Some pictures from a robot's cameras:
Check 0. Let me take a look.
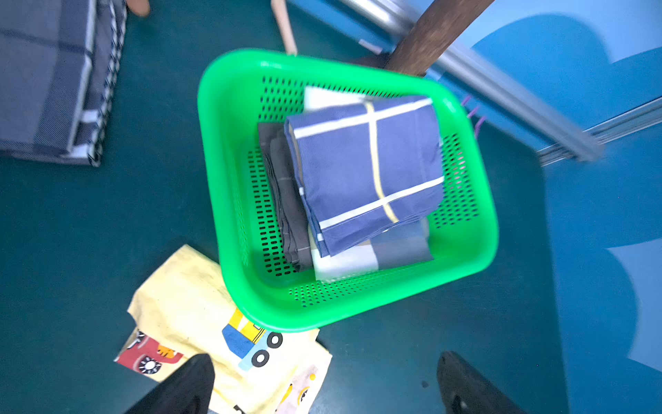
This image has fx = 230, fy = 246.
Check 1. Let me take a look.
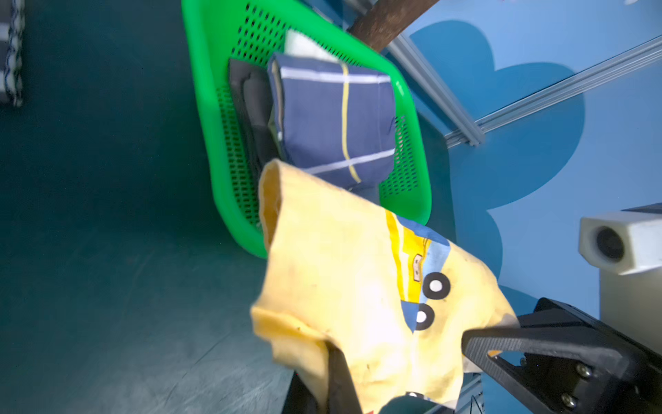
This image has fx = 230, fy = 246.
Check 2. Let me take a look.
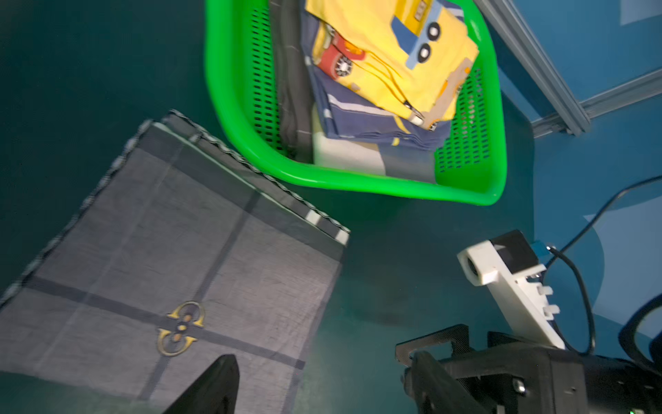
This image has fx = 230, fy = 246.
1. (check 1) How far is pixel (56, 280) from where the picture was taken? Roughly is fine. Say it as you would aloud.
eighteen centimetres
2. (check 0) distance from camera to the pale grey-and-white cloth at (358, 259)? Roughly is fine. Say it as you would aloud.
twenty-eight centimetres
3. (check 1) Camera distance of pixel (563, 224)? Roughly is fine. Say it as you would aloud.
fifty-eight centimetres
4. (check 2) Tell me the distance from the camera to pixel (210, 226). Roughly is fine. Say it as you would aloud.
twenty-one centimetres
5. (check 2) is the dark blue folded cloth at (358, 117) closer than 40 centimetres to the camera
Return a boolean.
true
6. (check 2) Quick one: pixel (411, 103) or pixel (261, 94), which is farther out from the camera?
pixel (411, 103)
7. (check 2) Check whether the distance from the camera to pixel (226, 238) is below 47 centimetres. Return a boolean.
true
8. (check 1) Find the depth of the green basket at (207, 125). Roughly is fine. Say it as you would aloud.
seventeen centimetres
